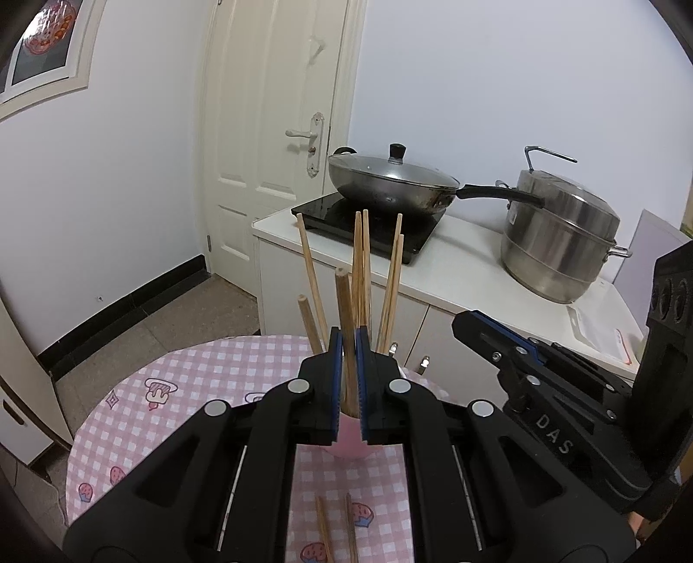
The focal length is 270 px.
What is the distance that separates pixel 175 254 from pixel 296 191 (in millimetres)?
946

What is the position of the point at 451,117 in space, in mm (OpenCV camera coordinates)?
(308, -452, 677)

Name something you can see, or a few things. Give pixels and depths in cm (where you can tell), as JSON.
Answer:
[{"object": "pink checked tablecloth", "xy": [195, 381], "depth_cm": 28.8}, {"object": "lidded wok", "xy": [390, 182], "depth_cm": 48.3}, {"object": "steel steamer pot", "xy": [559, 243], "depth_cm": 39.3}, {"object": "white counter", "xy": [455, 264], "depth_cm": 52.3}, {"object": "white door", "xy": [277, 143], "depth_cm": 100.2}, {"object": "wooden chopstick", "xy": [344, 312]}]

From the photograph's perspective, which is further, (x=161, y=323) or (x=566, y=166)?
(x=161, y=323)

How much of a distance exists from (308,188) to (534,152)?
0.823 metres

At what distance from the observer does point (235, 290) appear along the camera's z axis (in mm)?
1529

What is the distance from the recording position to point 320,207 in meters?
0.570

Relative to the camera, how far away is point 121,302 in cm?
110.2

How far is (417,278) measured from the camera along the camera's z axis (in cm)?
45.8

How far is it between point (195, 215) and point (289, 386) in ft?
5.516

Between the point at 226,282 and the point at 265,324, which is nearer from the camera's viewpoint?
the point at 265,324

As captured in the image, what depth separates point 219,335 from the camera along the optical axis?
1.201 m

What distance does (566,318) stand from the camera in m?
0.395

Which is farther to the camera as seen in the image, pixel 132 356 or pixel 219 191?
pixel 219 191

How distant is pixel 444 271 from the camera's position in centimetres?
48.9

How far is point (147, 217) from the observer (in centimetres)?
114.4

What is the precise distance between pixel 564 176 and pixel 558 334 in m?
0.337

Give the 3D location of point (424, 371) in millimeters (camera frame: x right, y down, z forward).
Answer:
(150, 207, 489)
